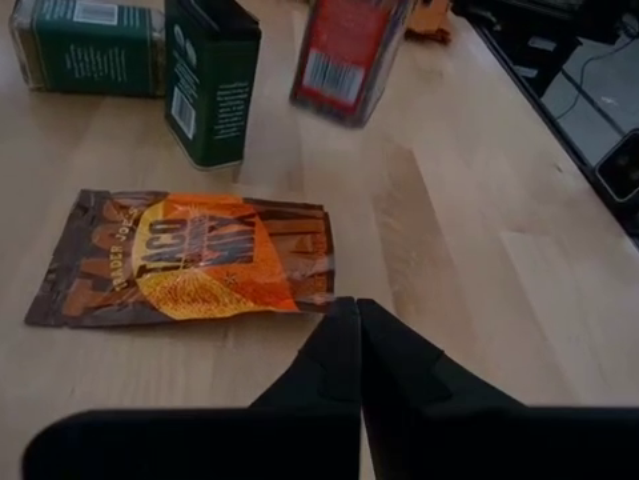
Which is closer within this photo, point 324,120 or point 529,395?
point 529,395

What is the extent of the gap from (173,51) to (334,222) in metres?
0.13

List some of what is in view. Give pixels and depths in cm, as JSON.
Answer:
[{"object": "orange packet", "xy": [187, 256], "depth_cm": 19.4}]

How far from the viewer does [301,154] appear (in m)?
0.29

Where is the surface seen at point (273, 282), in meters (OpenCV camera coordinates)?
(-0.020, 0.018, 0.186)

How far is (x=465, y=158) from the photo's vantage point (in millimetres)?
335

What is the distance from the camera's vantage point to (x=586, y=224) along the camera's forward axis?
1.027 ft

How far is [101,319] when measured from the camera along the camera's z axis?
0.17m

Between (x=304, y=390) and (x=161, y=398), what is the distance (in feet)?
0.39

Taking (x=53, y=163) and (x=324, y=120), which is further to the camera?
(x=324, y=120)

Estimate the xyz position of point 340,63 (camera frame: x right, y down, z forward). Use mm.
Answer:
(11, -91, 223)

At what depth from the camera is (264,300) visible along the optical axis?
0.18m

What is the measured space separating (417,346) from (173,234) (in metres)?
0.15

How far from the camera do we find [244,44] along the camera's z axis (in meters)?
0.21

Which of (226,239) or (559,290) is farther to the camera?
(559,290)

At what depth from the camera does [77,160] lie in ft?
0.76

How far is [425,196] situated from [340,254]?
3.48 inches

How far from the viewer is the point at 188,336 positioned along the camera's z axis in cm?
17.9
